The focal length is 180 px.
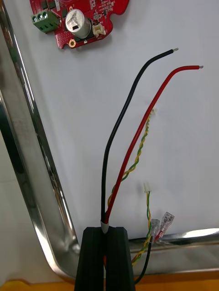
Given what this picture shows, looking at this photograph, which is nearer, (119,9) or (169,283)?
(119,9)

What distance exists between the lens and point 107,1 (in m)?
0.137

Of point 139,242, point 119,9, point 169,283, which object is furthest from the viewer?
point 139,242

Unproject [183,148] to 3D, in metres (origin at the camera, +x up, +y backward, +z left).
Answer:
(-0.002, -0.165, -0.072)

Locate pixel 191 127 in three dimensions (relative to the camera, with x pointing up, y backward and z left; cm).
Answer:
(1.6, -16.1, -7.6)

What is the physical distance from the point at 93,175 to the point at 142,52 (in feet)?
0.401

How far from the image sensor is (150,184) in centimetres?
17.7

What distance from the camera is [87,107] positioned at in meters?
0.169

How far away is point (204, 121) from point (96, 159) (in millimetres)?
104

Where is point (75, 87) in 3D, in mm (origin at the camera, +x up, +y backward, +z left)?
(54, -166, 28)

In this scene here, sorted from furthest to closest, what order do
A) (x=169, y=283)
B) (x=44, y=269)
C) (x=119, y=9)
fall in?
(x=44, y=269)
(x=169, y=283)
(x=119, y=9)

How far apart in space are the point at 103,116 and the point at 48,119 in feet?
0.179

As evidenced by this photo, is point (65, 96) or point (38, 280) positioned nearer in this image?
point (65, 96)

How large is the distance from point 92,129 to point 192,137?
9.2 centimetres

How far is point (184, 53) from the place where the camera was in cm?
14.8

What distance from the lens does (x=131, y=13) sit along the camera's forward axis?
0.147m

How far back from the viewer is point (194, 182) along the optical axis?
0.171 m

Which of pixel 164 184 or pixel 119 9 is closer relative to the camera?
pixel 119 9

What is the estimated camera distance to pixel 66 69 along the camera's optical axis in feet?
0.538

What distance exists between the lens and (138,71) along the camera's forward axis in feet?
0.512

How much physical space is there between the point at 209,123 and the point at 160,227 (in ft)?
0.366

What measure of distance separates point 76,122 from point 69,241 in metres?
0.130

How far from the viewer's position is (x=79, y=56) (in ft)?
0.525
